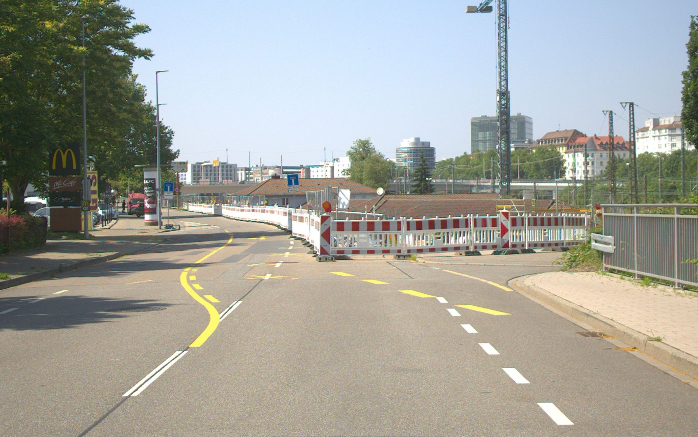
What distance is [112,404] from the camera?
31.5 feet

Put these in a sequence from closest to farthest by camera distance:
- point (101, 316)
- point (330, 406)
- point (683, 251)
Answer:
point (330, 406) → point (101, 316) → point (683, 251)

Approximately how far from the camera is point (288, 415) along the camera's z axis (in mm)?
8952

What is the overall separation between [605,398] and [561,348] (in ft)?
10.9

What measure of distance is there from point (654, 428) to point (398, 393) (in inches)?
90.7

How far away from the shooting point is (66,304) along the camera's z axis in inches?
759

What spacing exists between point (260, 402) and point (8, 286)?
15.6 metres

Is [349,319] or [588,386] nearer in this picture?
[588,386]

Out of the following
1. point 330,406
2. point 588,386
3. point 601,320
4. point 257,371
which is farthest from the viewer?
point 601,320

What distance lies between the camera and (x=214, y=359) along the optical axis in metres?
12.2

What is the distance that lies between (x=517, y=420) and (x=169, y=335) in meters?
6.58

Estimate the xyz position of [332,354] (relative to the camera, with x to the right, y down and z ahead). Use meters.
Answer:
(-0.14, 1.41, 12.57)

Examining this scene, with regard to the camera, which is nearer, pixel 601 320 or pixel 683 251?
pixel 601 320

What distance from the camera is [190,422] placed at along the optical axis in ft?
28.8

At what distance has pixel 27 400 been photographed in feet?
32.4

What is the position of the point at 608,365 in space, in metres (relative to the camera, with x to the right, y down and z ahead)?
(2.46, 1.41, 11.70)

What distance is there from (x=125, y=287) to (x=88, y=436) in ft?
49.2

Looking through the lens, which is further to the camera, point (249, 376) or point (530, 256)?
point (530, 256)

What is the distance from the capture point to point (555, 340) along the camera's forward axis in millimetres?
13681

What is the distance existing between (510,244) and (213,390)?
81.6ft

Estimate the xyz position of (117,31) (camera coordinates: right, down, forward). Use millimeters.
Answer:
(-11553, -9120, 62914)

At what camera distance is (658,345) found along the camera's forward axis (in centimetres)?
1243

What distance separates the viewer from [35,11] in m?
47.9
